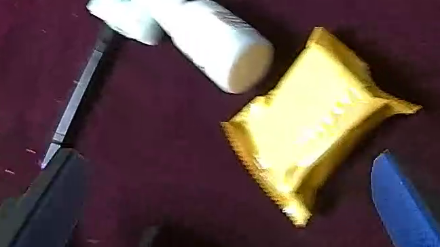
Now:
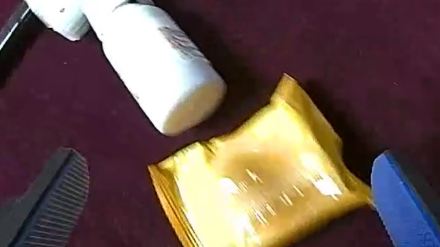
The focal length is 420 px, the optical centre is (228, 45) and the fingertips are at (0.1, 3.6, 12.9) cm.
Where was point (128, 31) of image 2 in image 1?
[191, 23]
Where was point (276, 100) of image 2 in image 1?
[309, 45]
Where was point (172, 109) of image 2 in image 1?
[230, 71]
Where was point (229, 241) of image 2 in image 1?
[291, 163]
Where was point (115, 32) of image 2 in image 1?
[180, 26]
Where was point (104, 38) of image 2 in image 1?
[172, 33]
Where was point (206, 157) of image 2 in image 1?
[265, 103]
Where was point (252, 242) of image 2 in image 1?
[308, 162]
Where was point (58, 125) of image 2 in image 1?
[150, 113]
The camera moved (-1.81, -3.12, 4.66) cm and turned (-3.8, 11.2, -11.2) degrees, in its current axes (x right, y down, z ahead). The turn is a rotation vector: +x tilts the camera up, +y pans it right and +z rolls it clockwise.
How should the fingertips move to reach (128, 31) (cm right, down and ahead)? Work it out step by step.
Match in image 1: (191, 23)
Lens distortion: small
With the camera's turn undone = (191, 23) rotated by (3.8, -11.2, 11.2) degrees = (114, -22)
Disparity in y = -22 - 31 = -53 px
Pixels from centre = -22 - 45 = -67 px
Depth = (focal length * move down - pixels from centre * move ahead) / disparity = (420 * (-3.12) - (-67) * 4.66) / (-53) = (-1310.4 - (-312.22)) / (-53) = -998.18 / (-53) = 18.8 cm
Right of the camera = (x - centre x) * depth / focal length = (128 - 228) * 18.8 / 420 = -4.5 cm
Down from the camera = (y - centre y) * depth / focal length = (31 - 45) * 18.8 / 420 = -0.6 cm
Offset = (right, down, depth) - fingertips = (-4.5, -0.6, 18.8) - (0.1, 3.6, 12.9) = (-4.6, -4.2, 5.9) cm
Would the fingertips close on that exact spot? no
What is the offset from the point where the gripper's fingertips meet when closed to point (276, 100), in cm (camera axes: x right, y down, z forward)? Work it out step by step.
Match in image 1: (309, 45)
Lens distortion: small
With the camera's turn undone = (309, 45) rotated by (3.8, -11.2, 11.2) degrees = (228, 25)
Disparity in y = 25 - 100 = -75 px
Pixels from centre = 25 - 45 = -20 px
Depth = (focal length * move down - pixels from centre * move ahead) / disparity = (420 * (-3.12) - (-20) * 4.66) / (-75) = (-1310.4 - (-93.2)) / (-75) = -1217.2 / (-75) = 16.2 cm
Right of the camera = (x - centre x) * depth / focal length = (276 - 228) * 16.2 / 420 = 1.9 cm
Down from the camera = (y - centre y) * depth / focal length = (100 - 45) * 16.2 / 420 = 2.1 cm
Offset = (right, down, depth) - fingertips = (1.9, 2.1, 16.2) - (0.1, 3.6, 12.9) = (1.8, -1.5, 3.3) cm
Would the fingertips close on that exact spot? no
